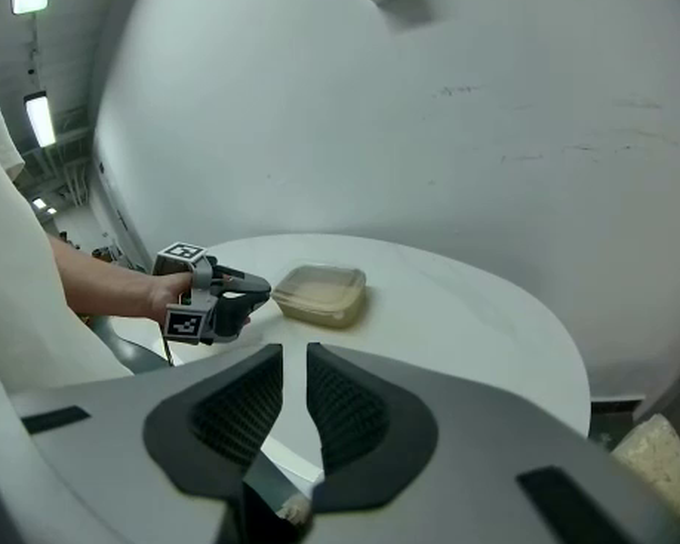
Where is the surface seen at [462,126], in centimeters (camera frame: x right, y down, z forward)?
(26.1, -27.6, 38.0)

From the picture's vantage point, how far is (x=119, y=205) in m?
1.854

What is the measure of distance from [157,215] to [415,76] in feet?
5.967

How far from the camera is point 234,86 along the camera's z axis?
0.509 m

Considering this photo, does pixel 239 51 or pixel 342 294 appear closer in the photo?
pixel 342 294

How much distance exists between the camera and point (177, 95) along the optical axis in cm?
61.4

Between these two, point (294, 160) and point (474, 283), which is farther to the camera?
point (294, 160)

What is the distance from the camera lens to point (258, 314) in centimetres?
42.3

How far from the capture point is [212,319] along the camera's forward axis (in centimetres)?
29.6

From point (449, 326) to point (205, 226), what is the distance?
1.148m

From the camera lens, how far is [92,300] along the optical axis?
195 millimetres

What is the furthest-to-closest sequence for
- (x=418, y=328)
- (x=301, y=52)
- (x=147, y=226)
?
1. (x=147, y=226)
2. (x=301, y=52)
3. (x=418, y=328)

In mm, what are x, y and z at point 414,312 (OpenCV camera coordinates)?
(120, 65, 368)

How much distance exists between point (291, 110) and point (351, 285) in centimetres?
49.1

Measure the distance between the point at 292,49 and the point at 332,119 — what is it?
0.725ft

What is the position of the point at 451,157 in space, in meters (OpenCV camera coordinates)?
(0.243, -0.229, 0.426)

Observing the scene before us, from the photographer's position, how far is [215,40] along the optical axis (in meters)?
0.421

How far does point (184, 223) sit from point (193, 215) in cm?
17.5

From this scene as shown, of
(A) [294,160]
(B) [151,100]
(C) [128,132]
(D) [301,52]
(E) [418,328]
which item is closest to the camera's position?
(E) [418,328]

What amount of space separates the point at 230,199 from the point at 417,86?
0.768 m

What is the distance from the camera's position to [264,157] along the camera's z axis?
62.6cm

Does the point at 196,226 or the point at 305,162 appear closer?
the point at 305,162

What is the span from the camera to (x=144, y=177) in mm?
1122
